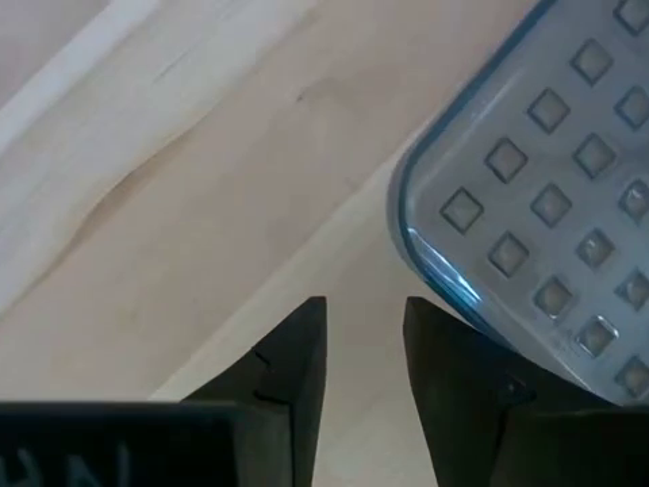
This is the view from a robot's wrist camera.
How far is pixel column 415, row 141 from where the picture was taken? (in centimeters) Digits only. 13.0
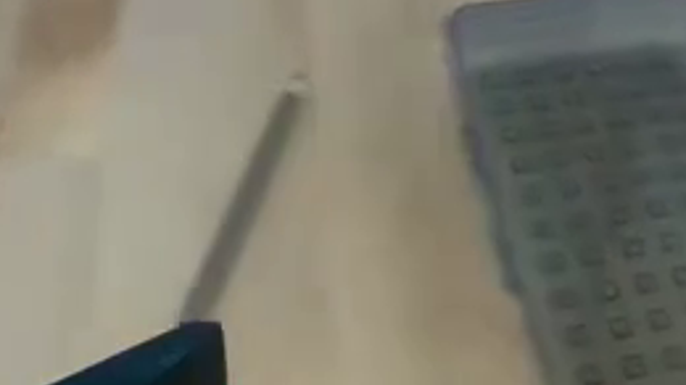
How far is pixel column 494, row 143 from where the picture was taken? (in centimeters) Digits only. 37.7
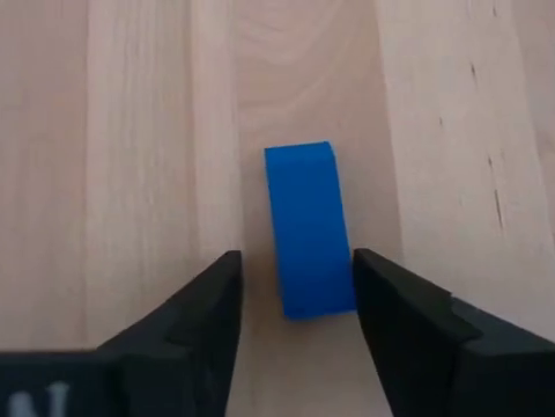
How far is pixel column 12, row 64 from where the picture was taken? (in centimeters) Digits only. 9.5
